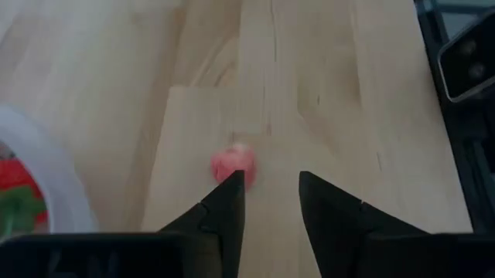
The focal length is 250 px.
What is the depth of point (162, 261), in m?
0.036
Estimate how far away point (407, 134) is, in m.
0.188
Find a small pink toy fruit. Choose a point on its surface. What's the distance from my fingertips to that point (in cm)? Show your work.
Where the fingertips would meet: at (272, 185), depth ~ 11.0 cm
Small pink toy fruit: at (234, 159), depth ~ 15.9 cm
Forward = object depth - fingertip depth = 15.9 - 11.0 = 4.9 cm
Right of the fingertips ~ -1.9 cm
Down from the fingertips ~ -0.8 cm
Distance = sqrt(forward**2 + right**2 + down**2) = sqrt(4.9**2 + (-1.9)**2 + (-0.8)**2) = 5.3 cm
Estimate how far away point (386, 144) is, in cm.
18.5
